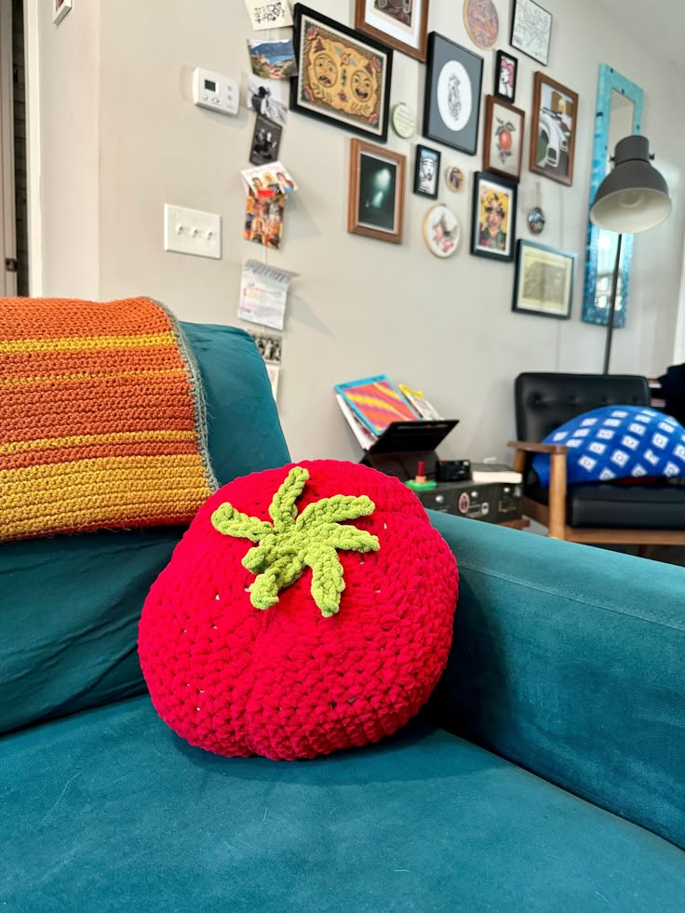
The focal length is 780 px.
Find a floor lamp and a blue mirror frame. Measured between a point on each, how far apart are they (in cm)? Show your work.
Floor lamp: pixel (629, 205), depth ≈ 268.0 cm
Blue mirror frame: pixel (597, 177), depth ≈ 292.7 cm
Gap in the image plane ≈ 18.7 cm
Depth gap = 292.7 − 268.0 = 24.7 cm
Total distance = √(gap in the image plane² + depth gap²) = √(18.7² + 24.7²) = 31.0 cm
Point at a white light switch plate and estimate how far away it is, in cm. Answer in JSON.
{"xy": [192, 232], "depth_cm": 189.5}
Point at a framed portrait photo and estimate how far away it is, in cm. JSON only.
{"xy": [452, 94], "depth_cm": 236.7}
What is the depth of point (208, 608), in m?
1.026
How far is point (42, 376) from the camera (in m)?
1.098
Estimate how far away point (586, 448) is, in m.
2.272
